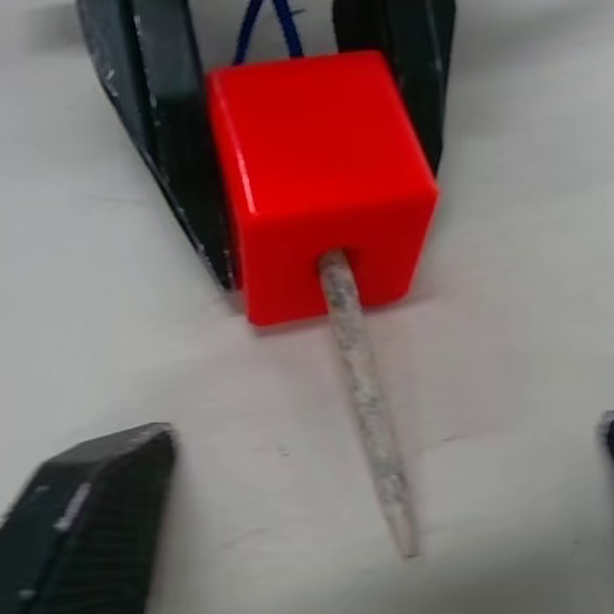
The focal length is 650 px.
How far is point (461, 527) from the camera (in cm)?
9.8
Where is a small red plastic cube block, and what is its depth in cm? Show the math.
Location: (325, 172)
Edge pixels: (230, 199), (427, 163)
Size in the image = √((427 - 230)² + (199 - 163)²) = 200 px
Actual size ≈ 2.9 cm
Depth = focal length × actual size / size in the image = 650 × 2.9 / 200 = 9.4 cm
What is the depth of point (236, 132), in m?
0.092
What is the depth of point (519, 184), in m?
0.124
